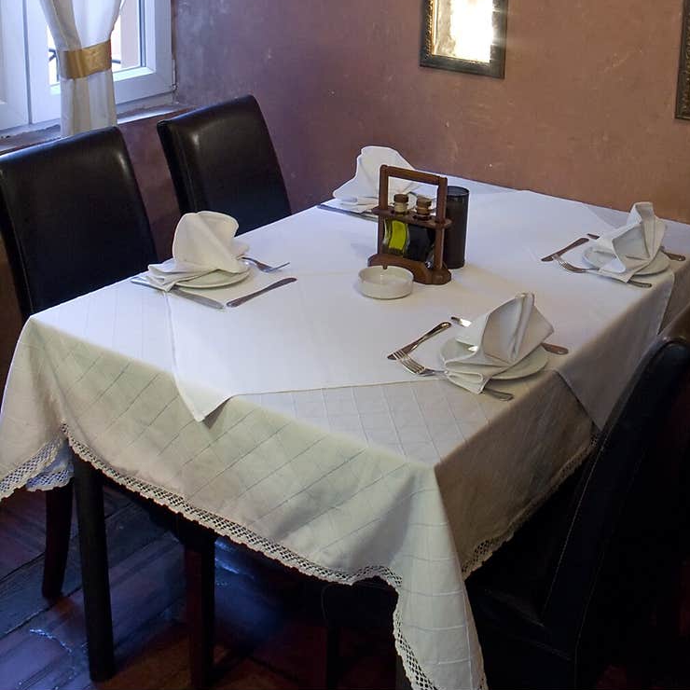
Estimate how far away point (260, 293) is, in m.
2.068
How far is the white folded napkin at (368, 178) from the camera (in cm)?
258.0
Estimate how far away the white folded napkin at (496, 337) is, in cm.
176.0
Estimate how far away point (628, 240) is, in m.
2.225
